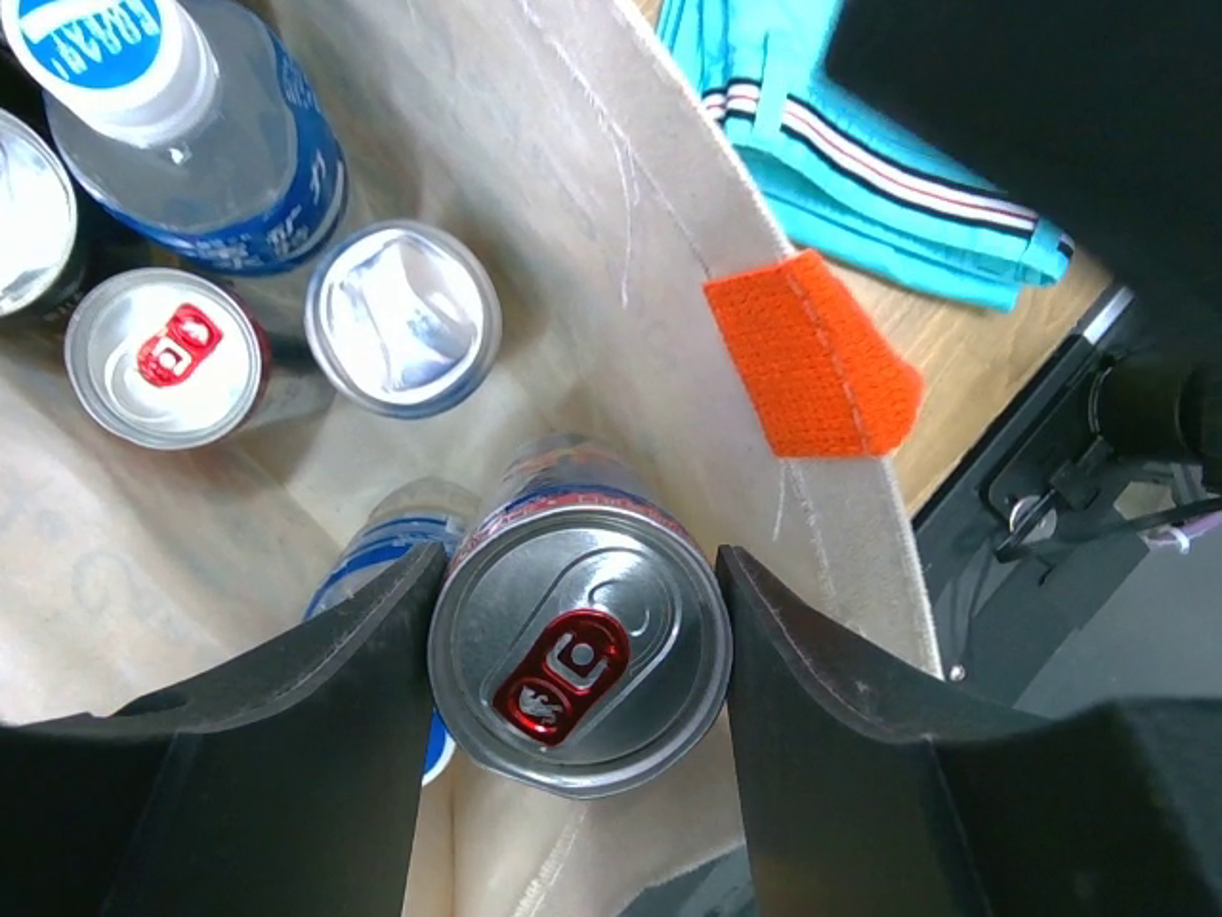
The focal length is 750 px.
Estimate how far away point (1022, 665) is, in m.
0.443
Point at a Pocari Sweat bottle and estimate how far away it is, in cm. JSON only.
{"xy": [188, 123], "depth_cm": 15.6}
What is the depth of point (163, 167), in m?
0.172
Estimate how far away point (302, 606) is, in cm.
26.1
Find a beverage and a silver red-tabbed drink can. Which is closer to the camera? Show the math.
Beverage: pixel (401, 306), depth: about 20.8 cm
Silver red-tabbed drink can: pixel (579, 639), depth: about 12.0 cm
Compare the depths: 12.0 < 20.8
Answer: silver red-tabbed drink can
